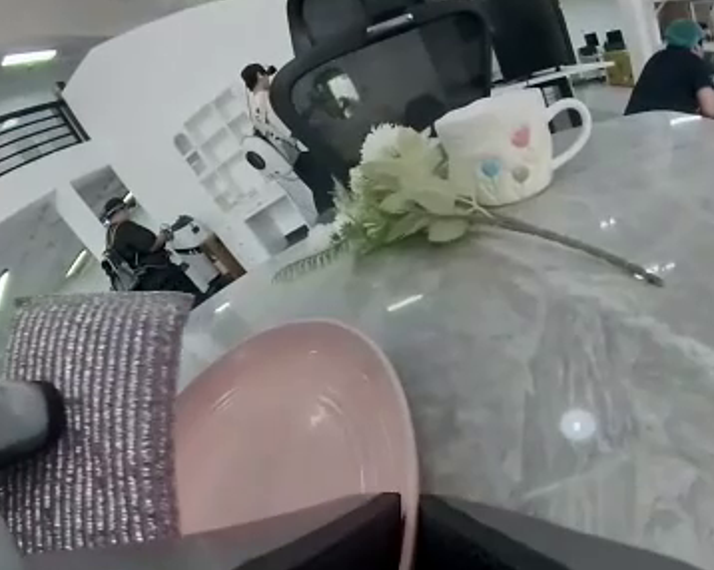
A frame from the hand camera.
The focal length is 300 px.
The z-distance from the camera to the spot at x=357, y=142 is 678 mm.
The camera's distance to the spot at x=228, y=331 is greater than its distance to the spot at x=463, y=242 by 139 mm.
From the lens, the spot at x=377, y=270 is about 288 mm away.
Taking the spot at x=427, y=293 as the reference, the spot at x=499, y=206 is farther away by 47 mm.
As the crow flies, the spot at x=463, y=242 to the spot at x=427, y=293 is 66 mm.
